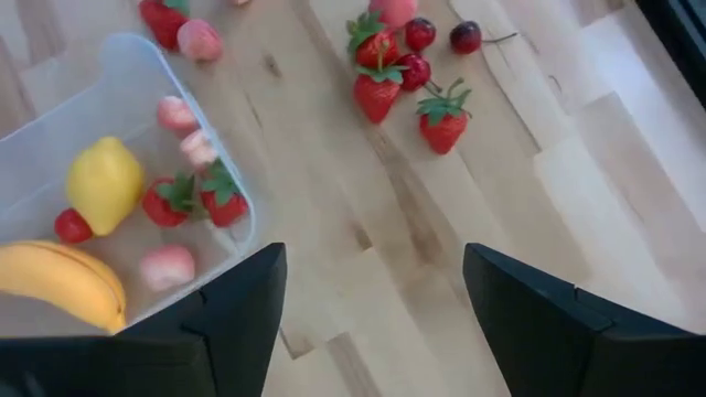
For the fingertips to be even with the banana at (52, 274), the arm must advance 93 millimetres.
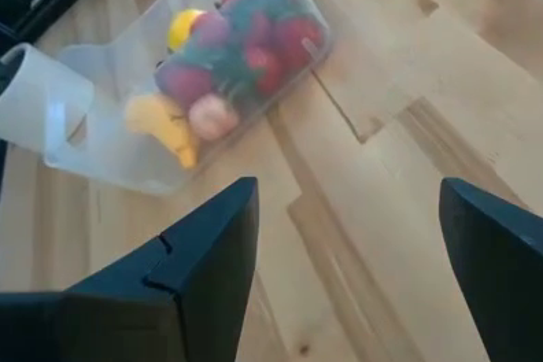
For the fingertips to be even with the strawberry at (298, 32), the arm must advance 193 millimetres.
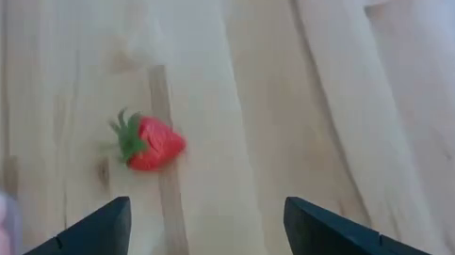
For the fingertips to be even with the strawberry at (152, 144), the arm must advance 65 millimetres.
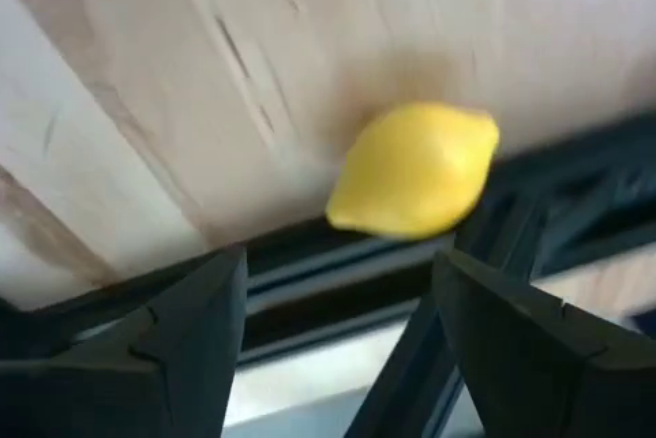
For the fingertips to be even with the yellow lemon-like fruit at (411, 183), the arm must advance 47 millimetres.
